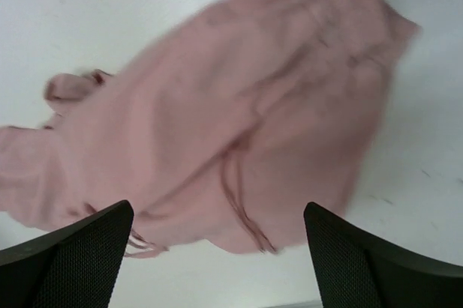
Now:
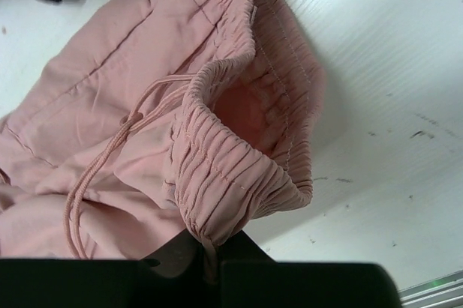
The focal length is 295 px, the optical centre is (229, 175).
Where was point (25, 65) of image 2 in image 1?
[107, 16]
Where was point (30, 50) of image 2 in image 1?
[119, 4]
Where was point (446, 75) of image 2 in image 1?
out of view
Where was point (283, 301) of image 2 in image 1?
on the gripper
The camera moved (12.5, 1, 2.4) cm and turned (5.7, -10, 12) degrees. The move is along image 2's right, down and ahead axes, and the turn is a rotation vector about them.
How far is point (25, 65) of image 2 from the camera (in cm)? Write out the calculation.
Same point in image 1: (107, 16)
Lens distortion: small
With the camera's turn undone = (107, 16) rotated by (-5.7, 10, -12) degrees = (143, 80)
Shift in x = 143 - 25 = 118 px
Pixels from centre = 143 - 229 = -86 px
Depth = (focal length * move right - pixels from centre * move ahead) / shift = (295 * 12.5 - (-86) * 2.4) / 118 = (3687.5 - (-206.4)) / 118 = 3893.9 / 118 = 33.0 cm
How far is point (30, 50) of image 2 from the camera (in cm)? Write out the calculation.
Same point in image 1: (119, 4)
Lens distortion: small
With the camera's turn undone = (119, 4) rotated by (-5.7, 10, -12) degrees = (151, 67)
Shift in x = 151 - 30 = 121 px
Pixels from centre = 151 - 229 = -78 px
Depth = (focal length * move right - pixels from centre * move ahead) / shift = (295 * 12.5 - (-78) * 2.4) / 121 = (3687.5 - (-187.2)) / 121 = 3874.7 / 121 = 32.0 cm
